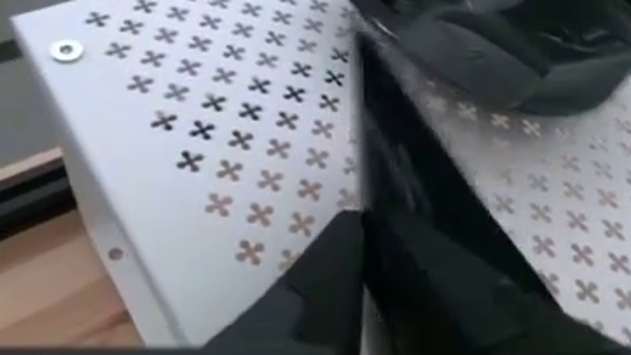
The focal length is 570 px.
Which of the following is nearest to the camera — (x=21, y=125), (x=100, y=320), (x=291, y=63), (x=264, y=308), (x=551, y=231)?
(x=264, y=308)

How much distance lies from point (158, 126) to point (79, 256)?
151 mm

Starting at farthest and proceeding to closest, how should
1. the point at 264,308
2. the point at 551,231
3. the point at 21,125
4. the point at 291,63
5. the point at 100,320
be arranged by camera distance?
the point at 21,125
the point at 100,320
the point at 291,63
the point at 551,231
the point at 264,308

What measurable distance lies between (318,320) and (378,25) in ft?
0.42

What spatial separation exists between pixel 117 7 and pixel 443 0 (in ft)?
0.35

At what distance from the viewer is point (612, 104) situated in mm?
195

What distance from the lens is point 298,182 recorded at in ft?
0.51

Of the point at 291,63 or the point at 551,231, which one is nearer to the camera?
the point at 551,231

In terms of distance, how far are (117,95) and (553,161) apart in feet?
0.44

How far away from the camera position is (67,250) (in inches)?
11.08

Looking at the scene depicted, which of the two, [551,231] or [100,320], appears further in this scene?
[100,320]

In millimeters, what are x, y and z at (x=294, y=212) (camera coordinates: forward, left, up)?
(149, 5, -9)

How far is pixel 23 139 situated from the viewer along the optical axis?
4.199ft

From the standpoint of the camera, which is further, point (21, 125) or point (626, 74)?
point (21, 125)

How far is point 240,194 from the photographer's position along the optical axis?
0.492 feet

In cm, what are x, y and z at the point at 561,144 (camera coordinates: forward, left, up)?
(18.0, -7.9, 1.1)

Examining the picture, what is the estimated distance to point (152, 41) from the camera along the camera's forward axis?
177 millimetres

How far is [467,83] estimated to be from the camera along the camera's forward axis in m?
0.17

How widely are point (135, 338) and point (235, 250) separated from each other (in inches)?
5.81

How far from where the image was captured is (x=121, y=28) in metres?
0.18

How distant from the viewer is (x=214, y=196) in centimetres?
14.9

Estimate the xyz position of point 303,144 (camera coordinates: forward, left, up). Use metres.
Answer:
(0.163, 0.003, 0.010)

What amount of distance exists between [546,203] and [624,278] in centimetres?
2.8
